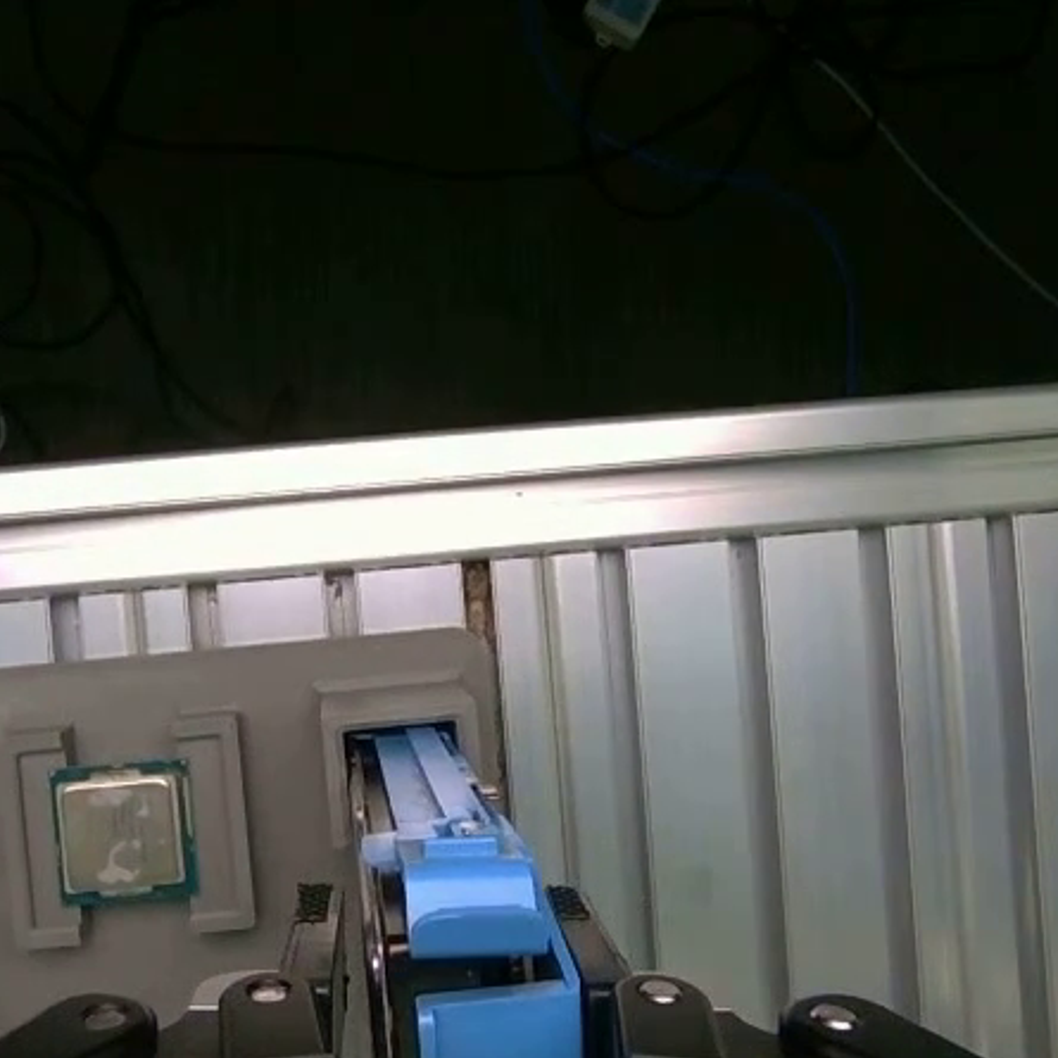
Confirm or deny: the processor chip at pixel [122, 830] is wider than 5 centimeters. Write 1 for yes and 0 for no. 0
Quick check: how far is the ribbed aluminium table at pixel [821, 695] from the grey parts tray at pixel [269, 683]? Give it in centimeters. Around 16.3 centimeters, point to point.
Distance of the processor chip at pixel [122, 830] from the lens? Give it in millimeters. About 250 millimeters.
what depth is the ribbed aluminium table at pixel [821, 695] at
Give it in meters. 0.279 meters from the camera.
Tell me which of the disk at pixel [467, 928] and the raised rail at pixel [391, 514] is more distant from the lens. The more distant is the raised rail.
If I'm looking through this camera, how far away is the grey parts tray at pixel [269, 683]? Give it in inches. 10.4 inches.
